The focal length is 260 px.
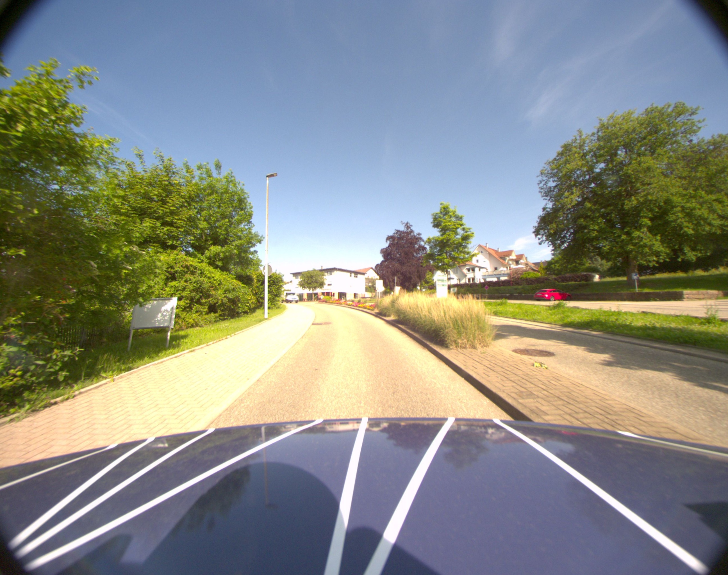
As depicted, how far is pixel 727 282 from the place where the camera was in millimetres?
23770

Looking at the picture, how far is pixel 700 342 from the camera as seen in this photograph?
20.0 feet

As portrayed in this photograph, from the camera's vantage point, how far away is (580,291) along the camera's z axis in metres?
31.6

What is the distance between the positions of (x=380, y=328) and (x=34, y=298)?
29.4 feet

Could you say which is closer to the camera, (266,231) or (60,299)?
(60,299)

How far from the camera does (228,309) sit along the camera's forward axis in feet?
39.4

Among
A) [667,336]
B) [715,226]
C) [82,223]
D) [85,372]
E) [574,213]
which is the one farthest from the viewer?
[574,213]

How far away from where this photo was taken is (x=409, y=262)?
60.6 m

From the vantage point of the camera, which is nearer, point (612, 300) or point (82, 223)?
point (82, 223)

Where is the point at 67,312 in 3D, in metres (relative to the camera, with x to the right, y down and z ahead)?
(-4.59, 0.34, 3.94)

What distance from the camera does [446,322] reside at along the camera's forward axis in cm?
613

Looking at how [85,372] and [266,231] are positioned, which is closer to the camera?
[85,372]

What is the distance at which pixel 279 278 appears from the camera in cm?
1958

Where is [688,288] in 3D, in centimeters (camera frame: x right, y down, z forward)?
(3076, -19, 2433)

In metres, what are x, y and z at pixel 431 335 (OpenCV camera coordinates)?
(1.79, 1.22, 6.94)

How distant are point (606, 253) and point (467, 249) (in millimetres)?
15480

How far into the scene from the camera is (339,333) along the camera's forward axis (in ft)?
32.7

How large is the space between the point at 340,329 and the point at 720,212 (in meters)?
35.1

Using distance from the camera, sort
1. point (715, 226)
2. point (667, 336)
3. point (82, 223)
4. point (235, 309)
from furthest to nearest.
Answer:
point (715, 226), point (235, 309), point (667, 336), point (82, 223)

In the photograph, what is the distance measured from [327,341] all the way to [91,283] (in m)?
5.62

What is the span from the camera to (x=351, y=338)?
881 centimetres

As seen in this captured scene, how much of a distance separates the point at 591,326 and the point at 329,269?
6635 cm

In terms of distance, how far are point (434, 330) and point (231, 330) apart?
7.48 meters
